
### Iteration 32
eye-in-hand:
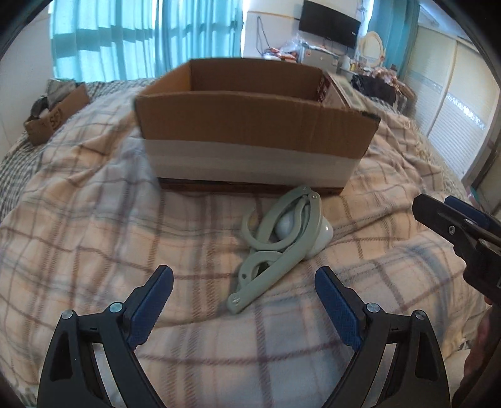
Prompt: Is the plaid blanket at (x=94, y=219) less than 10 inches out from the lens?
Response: Yes


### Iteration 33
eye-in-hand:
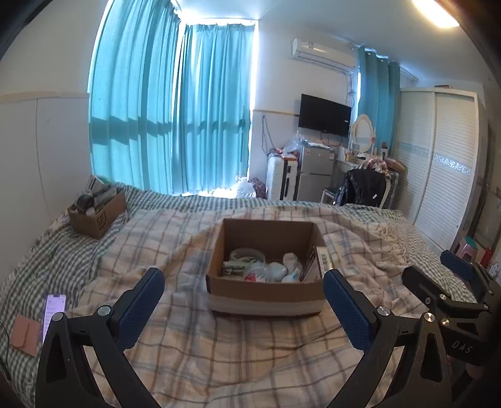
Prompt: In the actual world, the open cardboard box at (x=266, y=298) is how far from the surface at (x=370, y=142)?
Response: The real-world distance between the open cardboard box at (x=266, y=298) and the surface at (x=370, y=142) is approximately 109.2 inches.

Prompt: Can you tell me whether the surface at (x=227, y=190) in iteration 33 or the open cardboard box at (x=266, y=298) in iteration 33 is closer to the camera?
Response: Measured from the camera, the closer of the surface at (x=227, y=190) in iteration 33 and the open cardboard box at (x=266, y=298) in iteration 33 is the open cardboard box at (x=266, y=298) in iteration 33.

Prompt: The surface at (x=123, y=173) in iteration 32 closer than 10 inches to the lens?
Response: Yes

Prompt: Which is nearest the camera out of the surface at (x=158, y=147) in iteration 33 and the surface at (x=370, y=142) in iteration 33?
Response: When the surface at (x=158, y=147) in iteration 33 and the surface at (x=370, y=142) in iteration 33 are compared by distance to the camera, the closer is the surface at (x=158, y=147) in iteration 33.

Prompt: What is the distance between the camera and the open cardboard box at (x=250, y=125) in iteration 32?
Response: The open cardboard box at (x=250, y=125) in iteration 32 sits 5.4 inches from the camera.

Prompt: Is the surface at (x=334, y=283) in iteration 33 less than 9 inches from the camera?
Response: Yes

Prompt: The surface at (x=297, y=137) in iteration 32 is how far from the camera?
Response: The surface at (x=297, y=137) in iteration 32 lies at roughly 5.6 inches from the camera.

